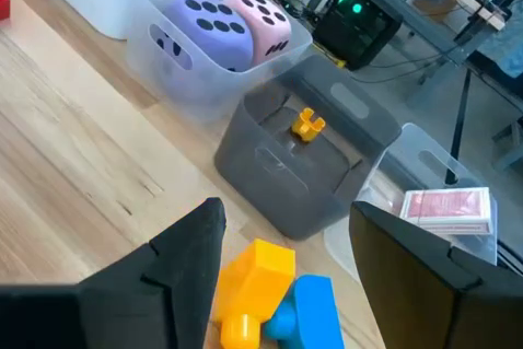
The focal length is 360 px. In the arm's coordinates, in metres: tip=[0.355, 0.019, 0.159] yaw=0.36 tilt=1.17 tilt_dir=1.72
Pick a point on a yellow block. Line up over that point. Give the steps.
Yellow block: at (255, 281)
Where the gripper would land: below the image
Error right in the image ≈ 0.050 m
Error up in the image ≈ 0.038 m
Image right, in the arm's axes = (cos(yaw), sin(yaw)) = (cos(0.36), sin(0.36)) = (0.936, 0.352)
Image up, in the arm's axes = (-sin(yaw), cos(yaw)) = (-0.352, 0.936)
Move = error right × image right + error up × image up = 0.050 × (0.936, 0.352) + 0.038 × (-0.352, 0.936) = (0.033, 0.053) m
Goal = tip + move = (0.355, 0.019) + (0.033, 0.053) = (0.388, 0.072) m
Length of the move = √(0.033² + 0.053²) = 0.062 m
Lined up to begin with (within 0.02 m)? 0.062 ≥ 0.02, so no
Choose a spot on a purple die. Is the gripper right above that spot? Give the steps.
Purple die: at (206, 20)
Where the gripper would land: below the image
Error right in the image ≈ -0.022 m
Error up in the image ≈ 0.264 m
Image right, in the arm's axes = (cos(yaw), sin(yaw)) = (cos(0.36), sin(0.36)) = (0.936, 0.352)
Image up, in the arm's axes = (-sin(yaw), cos(yaw)) = (-0.352, 0.936)
Move = error right × image right + error up × image up = -0.022 × (0.936, 0.352) + 0.264 × (-0.352, 0.936) = (-0.114, 0.239) m
Goal = tip + move = (0.355, 0.019) + (-0.114, 0.239) = (0.241, 0.258) m
Length of the move = √((-0.114)² + 0.239²) = 0.265 m
Lined up (within 0.02 m)? 0.265 ≥ 0.02, so no
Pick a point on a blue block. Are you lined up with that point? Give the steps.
Blue block: at (303, 326)
Where the gripper would land: below the image
Error right in the image ≈ 0.100 m
Error up in the image ≈ 0.023 m
Image right, in the arm's axes = (cos(yaw), sin(yaw)) = (cos(0.36), sin(0.36)) = (0.936, 0.352)
Image up, in the arm's axes = (-sin(yaw), cos(yaw)) = (-0.352, 0.936)
Move = error right × image right + error up × image up = 0.100 × (0.936, 0.352) + 0.023 × (-0.352, 0.936) = (0.086, 0.057) m
Goal = tip + move = (0.355, 0.019) + (0.086, 0.057) = (0.441, 0.076) m
Length of the move = √(0.086² + 0.057²) = 0.103 m
Lined up (within 0.02 m)? 0.103 ≥ 0.02, so no
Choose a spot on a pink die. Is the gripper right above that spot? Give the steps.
Pink die: at (265, 16)
Where the gripper would land: below the image
Error right in the image ≈ 0.044 m
Error up in the image ≈ 0.337 m
Image right, in the arm's axes = (cos(yaw), sin(yaw)) = (cos(0.36), sin(0.36)) = (0.936, 0.352)
Image up, in the arm's axes = (-sin(yaw), cos(yaw)) = (-0.352, 0.936)
Move = error right × image right + error up × image up = 0.044 × (0.936, 0.352) + 0.337 × (-0.352, 0.936) = (-0.077, 0.331) m
Goal = tip + move = (0.355, 0.019) + (-0.077, 0.331) = (0.278, 0.350) m
Length of the move = √((-0.077)² + 0.331²) = 0.340 m
Lined up (within 0.02 m)? 0.340 ≥ 0.02, so no
